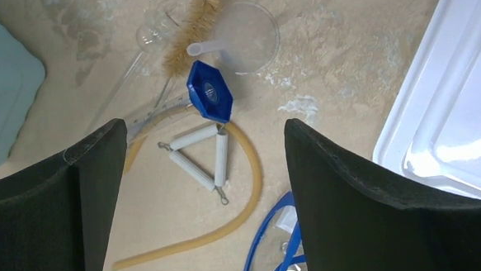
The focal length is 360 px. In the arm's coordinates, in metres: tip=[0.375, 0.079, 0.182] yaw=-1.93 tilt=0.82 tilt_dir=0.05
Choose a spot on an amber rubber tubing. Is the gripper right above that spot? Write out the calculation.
Amber rubber tubing: pixel (229, 227)
Spot straight below the gripper: (286, 77)
Error right in the image ~ -0.051 m
Error up in the image ~ -0.151 m
Image right, in the arm's axes = (cos(yaw), sin(yaw)) = (cos(-1.93), sin(-1.93)) = (-0.352, -0.936)
Image up, in the arm's axes = (-sin(yaw), cos(yaw)) = (0.936, -0.352)
Move = error right * image right + error up * image up = -0.051 * (-0.352, -0.936) + (-0.151) * (0.936, -0.352) = (-0.123, 0.101) m
Target = tip + move = (0.375, 0.079) + (-0.123, 0.101) = (0.252, 0.180) m
Length of the move = sqrt((-0.123)**2 + 0.101**2) = 0.159 m
Lined up (within 0.02 m)? 0.159 >= 0.02, so no
